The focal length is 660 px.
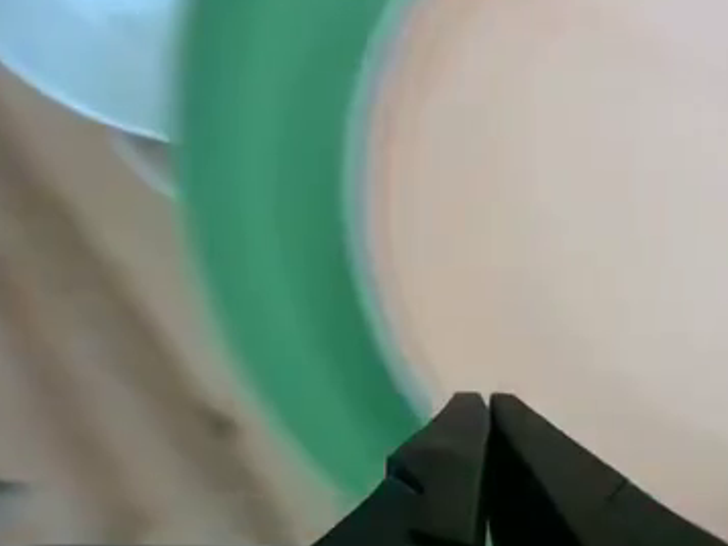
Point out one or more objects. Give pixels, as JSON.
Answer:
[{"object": "peach plate", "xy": [667, 206]}]

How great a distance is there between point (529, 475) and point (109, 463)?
216mm

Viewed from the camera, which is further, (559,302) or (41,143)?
(41,143)

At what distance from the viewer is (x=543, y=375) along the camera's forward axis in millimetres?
193

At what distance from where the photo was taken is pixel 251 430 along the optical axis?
0.786 feet

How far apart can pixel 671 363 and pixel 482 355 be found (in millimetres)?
58

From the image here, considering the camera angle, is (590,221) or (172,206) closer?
(590,221)

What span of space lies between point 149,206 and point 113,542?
131 mm

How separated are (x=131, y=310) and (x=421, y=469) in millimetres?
215

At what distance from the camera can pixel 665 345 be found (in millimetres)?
193

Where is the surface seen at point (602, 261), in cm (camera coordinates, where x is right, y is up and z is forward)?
(7.2, 0.3, 19.6)

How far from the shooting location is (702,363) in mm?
195

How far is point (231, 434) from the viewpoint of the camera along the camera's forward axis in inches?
9.49

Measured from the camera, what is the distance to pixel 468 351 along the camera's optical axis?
19.5cm

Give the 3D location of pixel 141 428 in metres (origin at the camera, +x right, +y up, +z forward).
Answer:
(-0.084, -0.059, 0.251)

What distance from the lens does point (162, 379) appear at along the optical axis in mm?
255

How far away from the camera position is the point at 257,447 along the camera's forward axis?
9.34 inches
